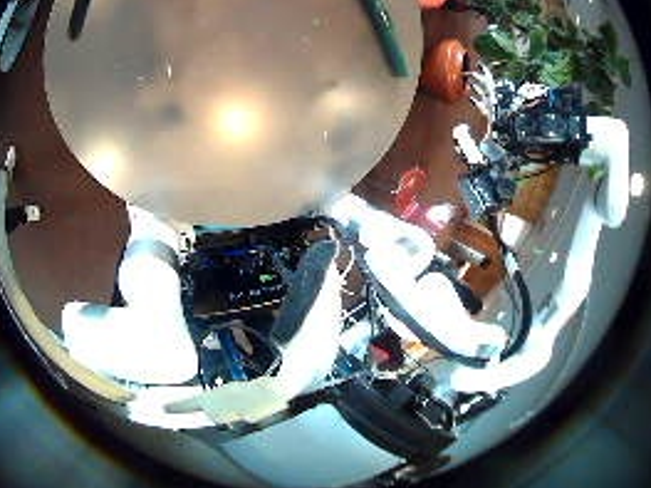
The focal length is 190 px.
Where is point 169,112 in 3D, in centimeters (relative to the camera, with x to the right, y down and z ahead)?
(-22.1, -15.2, 16.2)

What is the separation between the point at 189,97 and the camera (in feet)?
0.534

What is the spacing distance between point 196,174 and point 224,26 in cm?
23.6

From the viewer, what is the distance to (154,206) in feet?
0.782

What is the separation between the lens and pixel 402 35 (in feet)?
0.830

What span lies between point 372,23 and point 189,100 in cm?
41.5

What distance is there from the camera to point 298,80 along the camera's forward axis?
225 mm

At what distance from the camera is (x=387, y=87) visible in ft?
1.104

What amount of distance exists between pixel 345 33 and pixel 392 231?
1.409 ft

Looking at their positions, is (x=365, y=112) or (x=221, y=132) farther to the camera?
(x=365, y=112)

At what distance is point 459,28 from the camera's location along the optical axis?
1091 mm

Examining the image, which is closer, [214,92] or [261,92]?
[214,92]

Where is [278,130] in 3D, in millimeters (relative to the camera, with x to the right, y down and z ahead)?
(-82, -186, 270)

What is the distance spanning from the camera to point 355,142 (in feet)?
1.264

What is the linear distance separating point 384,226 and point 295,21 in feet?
1.463

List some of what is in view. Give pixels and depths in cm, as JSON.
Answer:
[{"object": "table", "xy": [226, 115], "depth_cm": 20.8}]

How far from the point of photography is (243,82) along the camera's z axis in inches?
7.37

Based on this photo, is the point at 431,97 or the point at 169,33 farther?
the point at 431,97
